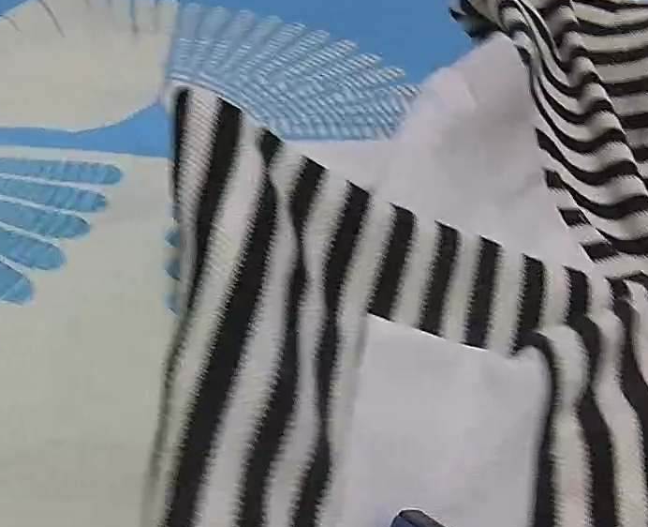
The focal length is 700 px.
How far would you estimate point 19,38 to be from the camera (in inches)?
12.61

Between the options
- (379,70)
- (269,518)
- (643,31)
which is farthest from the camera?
(379,70)

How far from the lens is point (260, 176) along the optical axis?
192mm

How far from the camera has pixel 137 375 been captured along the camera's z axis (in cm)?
18.6

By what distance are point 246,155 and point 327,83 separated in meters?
0.139

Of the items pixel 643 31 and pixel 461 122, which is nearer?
pixel 461 122

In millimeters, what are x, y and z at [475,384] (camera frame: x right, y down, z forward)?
(42, 32, 185)

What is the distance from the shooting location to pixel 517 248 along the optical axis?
0.237m

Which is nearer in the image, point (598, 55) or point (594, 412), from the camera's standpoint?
point (594, 412)

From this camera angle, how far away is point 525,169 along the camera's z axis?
255 millimetres

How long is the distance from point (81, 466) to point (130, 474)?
13mm

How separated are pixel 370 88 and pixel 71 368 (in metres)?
0.198

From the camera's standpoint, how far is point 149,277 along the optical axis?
8.39 inches

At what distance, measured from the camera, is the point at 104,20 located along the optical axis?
34.5 cm

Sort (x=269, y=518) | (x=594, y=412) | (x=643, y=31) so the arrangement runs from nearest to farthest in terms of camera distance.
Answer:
(x=269, y=518)
(x=594, y=412)
(x=643, y=31)

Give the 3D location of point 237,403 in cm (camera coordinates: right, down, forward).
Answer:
(-2.1, 3.4, 16.7)

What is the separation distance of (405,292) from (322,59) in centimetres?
17.4

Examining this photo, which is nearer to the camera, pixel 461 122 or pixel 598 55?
pixel 461 122

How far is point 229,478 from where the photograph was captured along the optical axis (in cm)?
15.5

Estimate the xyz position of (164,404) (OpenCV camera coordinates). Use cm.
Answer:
(-4.2, 3.7, 17.8)

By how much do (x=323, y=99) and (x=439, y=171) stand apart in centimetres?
9.2

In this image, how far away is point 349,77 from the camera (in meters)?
0.326

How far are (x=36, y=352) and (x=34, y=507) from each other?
5.0 cm
